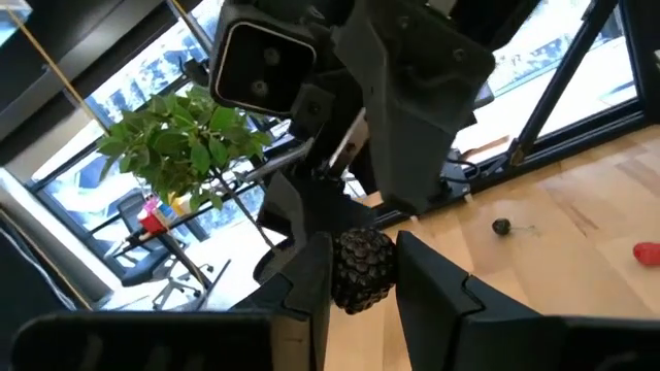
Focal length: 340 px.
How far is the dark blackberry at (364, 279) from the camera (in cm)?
10.6
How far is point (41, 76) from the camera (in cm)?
316.9
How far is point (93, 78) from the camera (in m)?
3.32
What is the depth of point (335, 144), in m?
0.18
